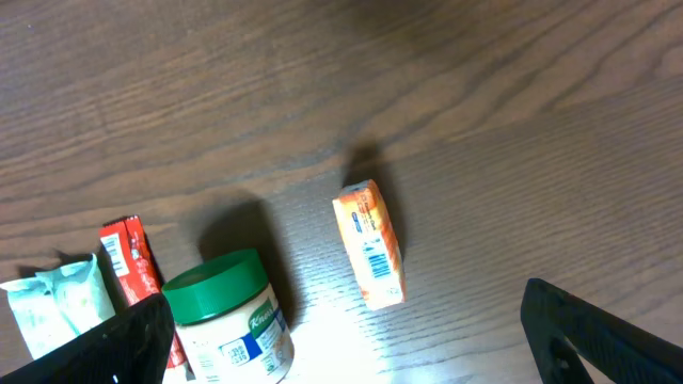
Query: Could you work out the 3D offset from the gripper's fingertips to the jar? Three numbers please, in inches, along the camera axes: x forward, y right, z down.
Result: (4.5, -2.5, 1.9)
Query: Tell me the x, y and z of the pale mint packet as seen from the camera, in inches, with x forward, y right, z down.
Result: (10.2, -8.3, 3.3)
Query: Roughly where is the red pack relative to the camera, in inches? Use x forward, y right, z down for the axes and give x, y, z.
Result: (10.6, -6.6, 1.3)
